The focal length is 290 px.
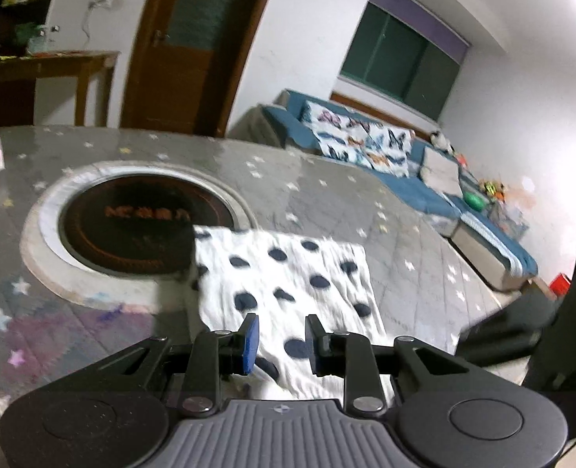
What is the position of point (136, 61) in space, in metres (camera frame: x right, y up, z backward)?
(-1.096, 1.293, -1.661)

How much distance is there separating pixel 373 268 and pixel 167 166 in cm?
37.2

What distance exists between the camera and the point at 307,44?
1.98 m

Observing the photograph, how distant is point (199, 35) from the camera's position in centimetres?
188.1

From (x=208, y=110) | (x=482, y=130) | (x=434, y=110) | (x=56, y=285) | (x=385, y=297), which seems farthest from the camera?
(x=434, y=110)

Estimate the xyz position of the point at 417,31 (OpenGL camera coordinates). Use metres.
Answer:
(1.549, 2.459, -2.631)

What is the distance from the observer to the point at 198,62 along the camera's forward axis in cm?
200.6

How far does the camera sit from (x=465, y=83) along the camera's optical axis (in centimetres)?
296.5

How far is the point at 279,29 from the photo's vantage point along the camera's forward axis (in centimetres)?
184.5

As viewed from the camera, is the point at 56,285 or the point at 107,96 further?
the point at 107,96

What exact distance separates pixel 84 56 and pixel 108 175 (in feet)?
4.01

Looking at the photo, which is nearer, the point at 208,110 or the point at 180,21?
the point at 180,21

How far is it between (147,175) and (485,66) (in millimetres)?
4108

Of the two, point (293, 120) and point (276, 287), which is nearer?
point (276, 287)

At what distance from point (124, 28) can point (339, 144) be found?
1886mm

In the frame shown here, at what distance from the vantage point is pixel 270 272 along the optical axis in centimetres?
27.6

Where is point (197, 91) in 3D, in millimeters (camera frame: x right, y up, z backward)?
(-740, 1193, -2146)

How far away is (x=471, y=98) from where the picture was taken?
2918 millimetres

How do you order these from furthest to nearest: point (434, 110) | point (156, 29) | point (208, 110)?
point (434, 110)
point (208, 110)
point (156, 29)

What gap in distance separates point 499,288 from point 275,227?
2490 millimetres

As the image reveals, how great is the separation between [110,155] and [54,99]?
203.6cm

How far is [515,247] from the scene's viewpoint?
2157 mm

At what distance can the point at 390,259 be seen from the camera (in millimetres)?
446
